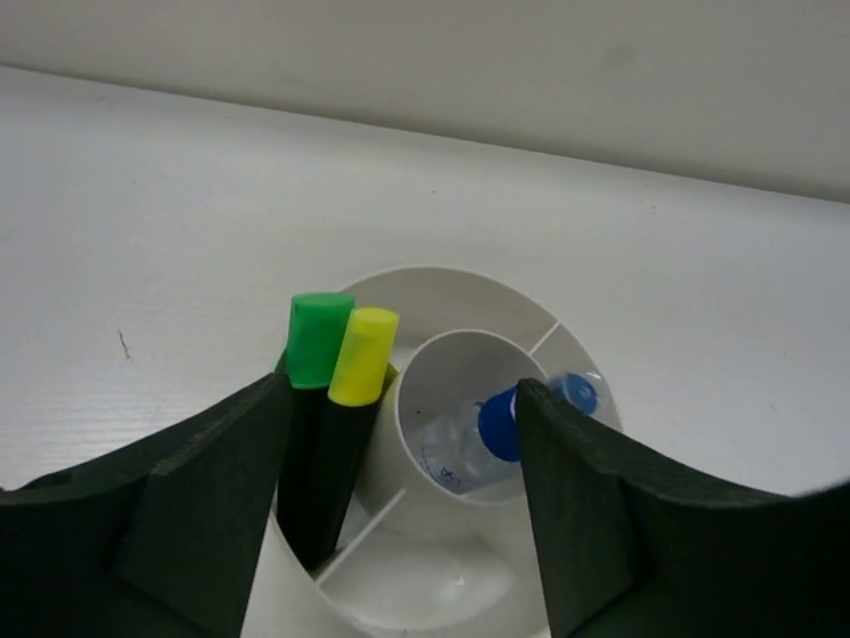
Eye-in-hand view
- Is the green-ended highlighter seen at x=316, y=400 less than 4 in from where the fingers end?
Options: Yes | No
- Yes
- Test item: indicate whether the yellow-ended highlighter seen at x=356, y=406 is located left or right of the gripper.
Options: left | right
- left
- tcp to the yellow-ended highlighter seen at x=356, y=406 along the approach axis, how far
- 1.1 cm
